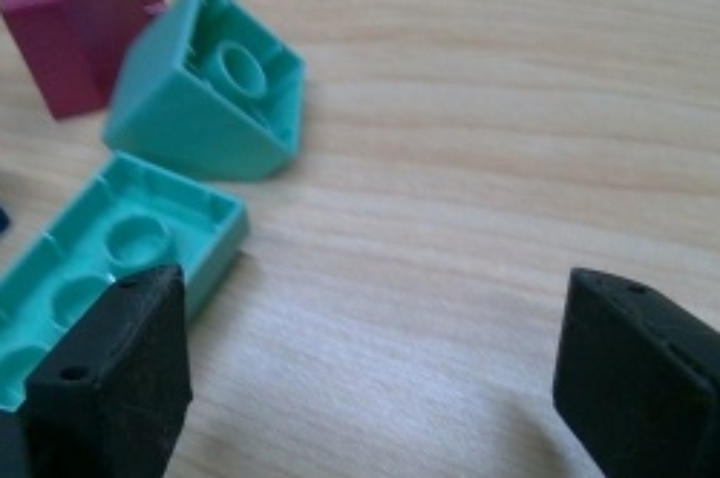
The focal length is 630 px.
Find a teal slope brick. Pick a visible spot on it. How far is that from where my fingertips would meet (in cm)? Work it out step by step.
Where the fingertips would meet: pixel (370, 327), depth ≈ 11.2 cm
Teal slope brick: pixel (205, 102), depth ≈ 12.3 cm
Forward = object depth - fingertip depth = 12.3 - 11.2 = 1.1 cm
Right of the fingertips ≈ -3.1 cm
Down from the fingertips ≈ -4.3 cm
Distance = sqrt(forward^2 + right^2 + down^2) = sqrt(1.1^2 + (-3.1)^2 + (-4.3)^2) = 5.4 cm
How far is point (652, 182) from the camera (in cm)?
13.9
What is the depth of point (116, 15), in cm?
14.8
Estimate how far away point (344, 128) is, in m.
0.151
